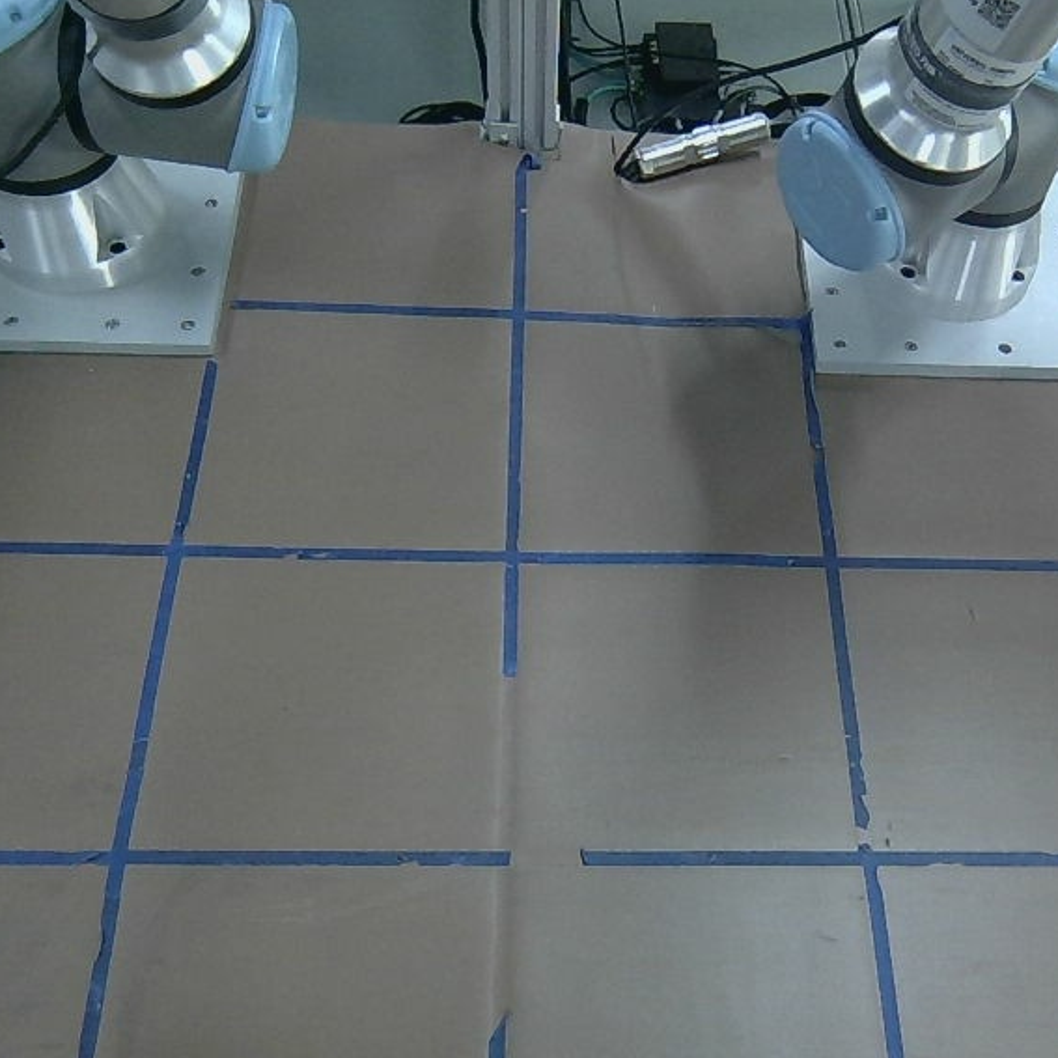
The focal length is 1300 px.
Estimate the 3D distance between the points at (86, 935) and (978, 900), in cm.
57.1
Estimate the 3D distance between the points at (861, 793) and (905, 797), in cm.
3.1
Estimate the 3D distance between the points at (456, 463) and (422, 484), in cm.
3.2
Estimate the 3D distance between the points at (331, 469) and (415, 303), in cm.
18.8
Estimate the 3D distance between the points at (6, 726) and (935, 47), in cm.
74.6
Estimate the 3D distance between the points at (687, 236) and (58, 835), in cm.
71.2
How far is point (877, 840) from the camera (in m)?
0.87
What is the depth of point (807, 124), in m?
0.89
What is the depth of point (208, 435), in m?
1.02
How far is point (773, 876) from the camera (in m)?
0.85
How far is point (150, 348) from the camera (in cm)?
104.8
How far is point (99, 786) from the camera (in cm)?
86.5
